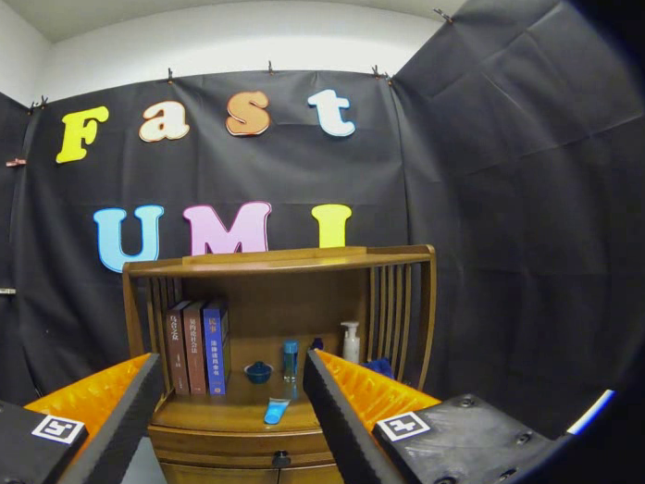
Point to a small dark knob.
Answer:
[280,460]

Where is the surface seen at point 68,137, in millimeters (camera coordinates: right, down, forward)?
(-1172, -592, 985)

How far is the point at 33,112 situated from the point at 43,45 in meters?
1.261

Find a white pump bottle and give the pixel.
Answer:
[350, 342]

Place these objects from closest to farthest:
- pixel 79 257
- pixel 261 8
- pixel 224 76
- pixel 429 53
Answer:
pixel 79 257 → pixel 429 53 → pixel 224 76 → pixel 261 8

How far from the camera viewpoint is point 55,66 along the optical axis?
116.9cm

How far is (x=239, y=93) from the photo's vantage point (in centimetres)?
129.1

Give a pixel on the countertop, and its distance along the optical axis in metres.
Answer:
[227, 415], 0.537 metres

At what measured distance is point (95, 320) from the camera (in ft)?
3.083

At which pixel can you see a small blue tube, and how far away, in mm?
[276,411], 556 mm

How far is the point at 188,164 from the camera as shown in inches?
45.88

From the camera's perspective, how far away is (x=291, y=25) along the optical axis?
1581 mm

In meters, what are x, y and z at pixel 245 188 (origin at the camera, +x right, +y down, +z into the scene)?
(-0.314, -0.258, 1.218)

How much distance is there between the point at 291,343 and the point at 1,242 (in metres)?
1.257

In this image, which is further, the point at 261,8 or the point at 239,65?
the point at 261,8

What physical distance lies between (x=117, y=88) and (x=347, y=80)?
1254mm

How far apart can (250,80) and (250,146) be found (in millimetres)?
487

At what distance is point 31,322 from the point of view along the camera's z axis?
0.814m

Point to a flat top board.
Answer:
[273,265]

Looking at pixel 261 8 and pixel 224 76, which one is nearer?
pixel 224 76

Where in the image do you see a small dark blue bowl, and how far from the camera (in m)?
(258, 371), 0.710 m

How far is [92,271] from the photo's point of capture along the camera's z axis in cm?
96.3

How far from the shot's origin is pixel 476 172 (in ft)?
3.416
